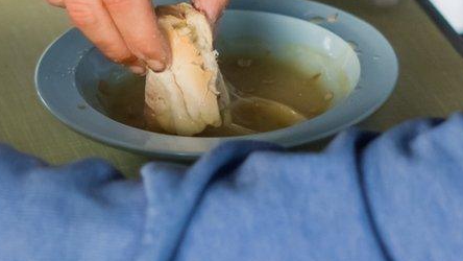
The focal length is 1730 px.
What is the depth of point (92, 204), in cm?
81.6
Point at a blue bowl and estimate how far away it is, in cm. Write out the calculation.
Location: (236, 33)
Endpoints: (42, 96), (395, 55)
Span in the image = √((395 − 42)² + (96 − 55)²) = 355 px
Actual span ≈ 20.5 cm
Distance = focal length × actual span / span in the image = 1730 × 20.5 / 355 = 99.9 cm
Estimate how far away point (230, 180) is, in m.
0.83
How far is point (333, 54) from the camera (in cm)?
101.2
